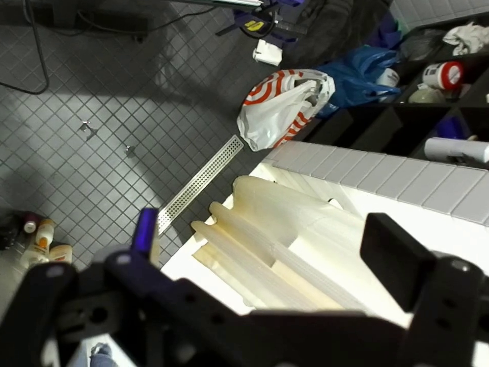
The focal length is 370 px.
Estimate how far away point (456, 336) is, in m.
0.08
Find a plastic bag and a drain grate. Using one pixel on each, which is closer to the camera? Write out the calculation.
Plastic bag: at (287, 98), depth ≈ 139.4 cm
Drain grate: at (171, 210), depth ≈ 156.5 cm
Compare the depths: 139.4 < 156.5
Answer: plastic bag
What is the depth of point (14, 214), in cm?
140.0
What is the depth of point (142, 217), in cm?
14.4
